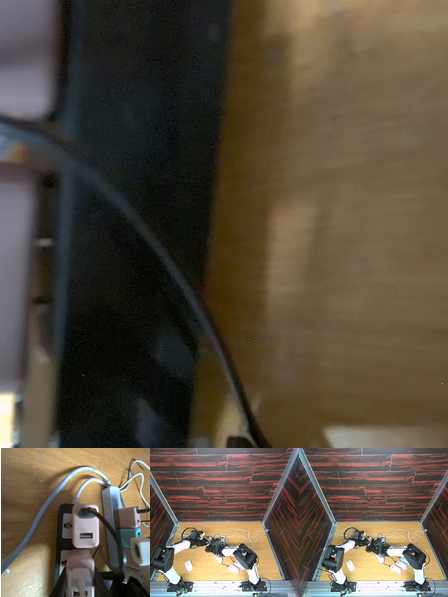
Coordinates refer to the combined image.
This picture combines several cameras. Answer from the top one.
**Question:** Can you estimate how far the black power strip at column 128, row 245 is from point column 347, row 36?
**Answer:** 6.0cm

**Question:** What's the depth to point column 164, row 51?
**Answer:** 8.7cm

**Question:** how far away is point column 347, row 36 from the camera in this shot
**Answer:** 9.6cm

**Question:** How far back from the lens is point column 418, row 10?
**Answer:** 9.1cm

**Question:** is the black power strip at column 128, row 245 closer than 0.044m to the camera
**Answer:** no

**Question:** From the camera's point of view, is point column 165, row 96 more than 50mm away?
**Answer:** yes

